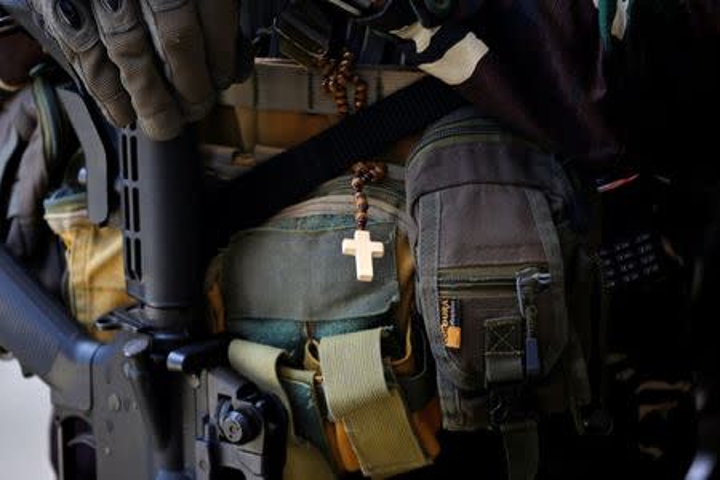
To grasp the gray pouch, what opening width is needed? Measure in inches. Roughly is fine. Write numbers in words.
Three inches.
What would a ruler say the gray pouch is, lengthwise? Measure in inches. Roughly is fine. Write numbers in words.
Seven inches.
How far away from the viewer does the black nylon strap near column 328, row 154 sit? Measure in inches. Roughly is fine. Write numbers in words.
Forty-two inches.
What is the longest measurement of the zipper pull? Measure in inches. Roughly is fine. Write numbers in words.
Two inches.
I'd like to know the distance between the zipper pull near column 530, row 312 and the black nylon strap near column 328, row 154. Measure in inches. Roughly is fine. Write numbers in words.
Six inches.
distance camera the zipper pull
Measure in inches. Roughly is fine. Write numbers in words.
Thirty-nine inches.
